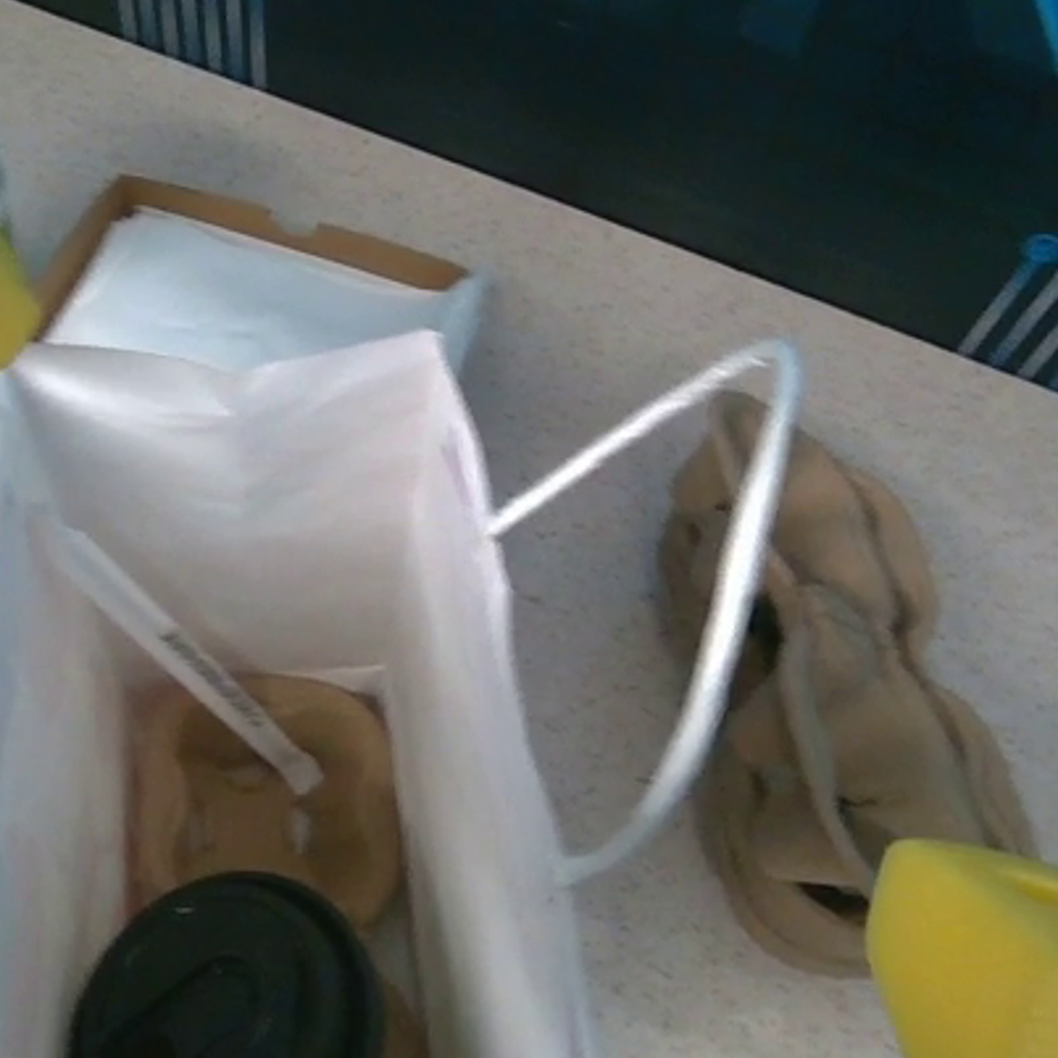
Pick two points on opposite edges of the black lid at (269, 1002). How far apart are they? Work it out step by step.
Actual size ≈ 8.3 cm
Endpoints: (80, 1002), (382, 1002)
Size in the image = 382 − 80 = 302 px
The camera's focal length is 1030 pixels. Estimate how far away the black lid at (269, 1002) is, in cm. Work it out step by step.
Depth = focal length × actual size / size in the image = 1030 × 8.3 / 302 = 28.3 cm
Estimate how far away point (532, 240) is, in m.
0.661
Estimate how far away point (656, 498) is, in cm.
55.7
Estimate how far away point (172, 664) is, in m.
0.335
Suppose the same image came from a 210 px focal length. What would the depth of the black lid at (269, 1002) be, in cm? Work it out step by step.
Depth = focal length × actual size / size in the image = 210 × 8.3 / 302 = 5.8 cm
